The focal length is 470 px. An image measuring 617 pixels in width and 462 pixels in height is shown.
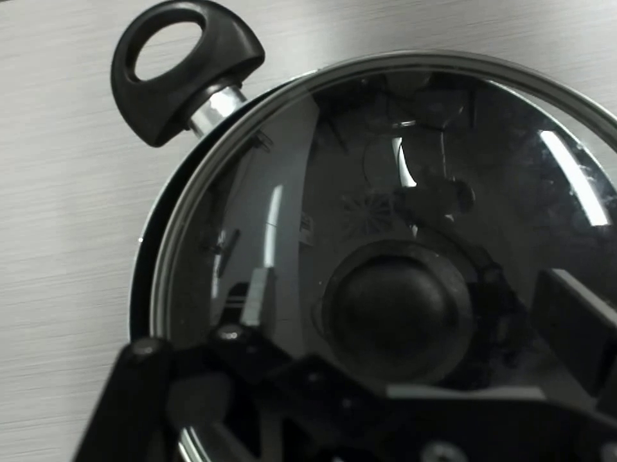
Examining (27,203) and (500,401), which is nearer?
(500,401)

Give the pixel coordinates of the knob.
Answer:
(390, 314)

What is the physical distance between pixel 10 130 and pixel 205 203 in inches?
9.47

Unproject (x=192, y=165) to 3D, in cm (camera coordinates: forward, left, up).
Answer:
(24.2, 5.9, 3.4)

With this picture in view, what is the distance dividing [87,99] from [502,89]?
31.1 centimetres

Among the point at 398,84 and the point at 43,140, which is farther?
the point at 43,140

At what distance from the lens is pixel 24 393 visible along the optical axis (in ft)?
1.171

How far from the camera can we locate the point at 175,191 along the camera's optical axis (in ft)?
0.799

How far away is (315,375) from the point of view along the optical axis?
94 millimetres

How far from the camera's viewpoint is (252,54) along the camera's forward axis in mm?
250

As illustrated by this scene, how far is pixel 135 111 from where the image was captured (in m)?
0.251

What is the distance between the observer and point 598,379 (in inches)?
4.98

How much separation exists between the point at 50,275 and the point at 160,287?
0.571 ft

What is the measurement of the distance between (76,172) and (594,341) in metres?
0.364

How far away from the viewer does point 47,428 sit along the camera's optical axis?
0.351 m

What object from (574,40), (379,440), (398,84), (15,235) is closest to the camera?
(379,440)

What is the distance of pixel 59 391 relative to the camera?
353mm

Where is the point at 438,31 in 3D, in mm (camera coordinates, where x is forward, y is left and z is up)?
(344, -95, 147)
